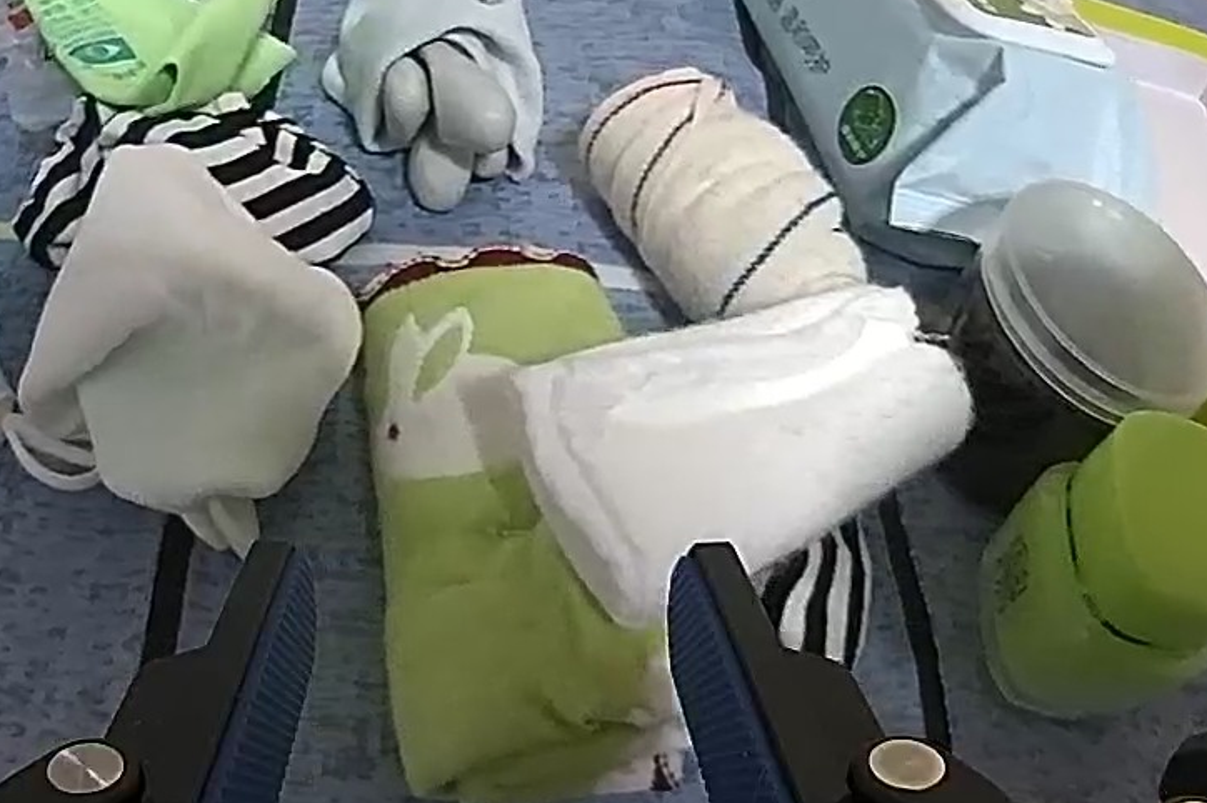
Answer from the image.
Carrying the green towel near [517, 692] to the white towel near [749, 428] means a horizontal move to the right in the frame.
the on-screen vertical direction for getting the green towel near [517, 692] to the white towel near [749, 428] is up
